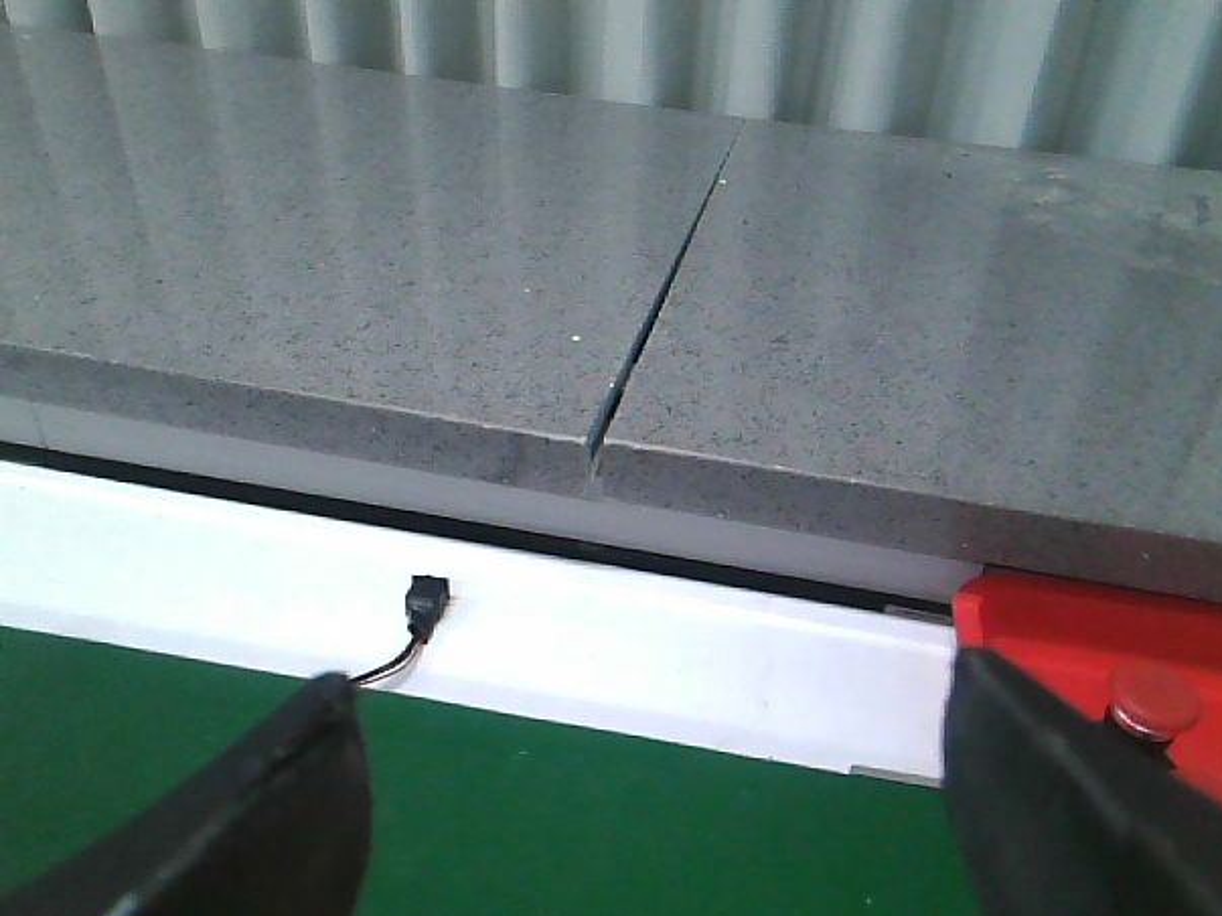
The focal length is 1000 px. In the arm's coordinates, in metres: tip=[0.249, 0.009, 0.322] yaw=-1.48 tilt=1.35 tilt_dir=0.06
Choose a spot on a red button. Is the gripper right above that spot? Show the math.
Red button: at (1156, 702)
Going straight down, the gripper lands: below the image
Gap right in the image ~ 0.236 m
Gap up in the image ~ 0.224 m
Image right, in the arm's axes = (cos(yaw), sin(yaw)) = (cos(-1.48), sin(-1.48)) = (0.091, -0.996)
Image up, in the arm's axes = (-sin(yaw), cos(yaw)) = (0.996, 0.091)
Move = gap right * image right + gap up * image up = 0.236 * (0.091, -0.996) + 0.224 * (0.996, 0.091) = (0.245, -0.215) m
Goal = tip + move = (0.249, 0.009) + (0.245, -0.215) = (0.494, -0.206) m
Length of the move = sqrt(0.245**2 + (-0.215)**2) = 0.326 m
Lined up (within 0.02 m)? 0.326 >= 0.02, so no
